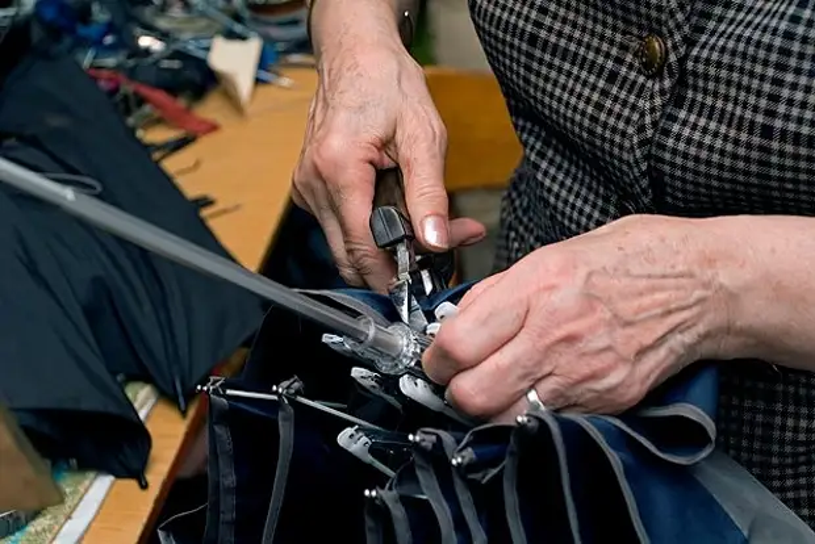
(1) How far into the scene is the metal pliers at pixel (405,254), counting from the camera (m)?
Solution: Approx. 0.72 metres
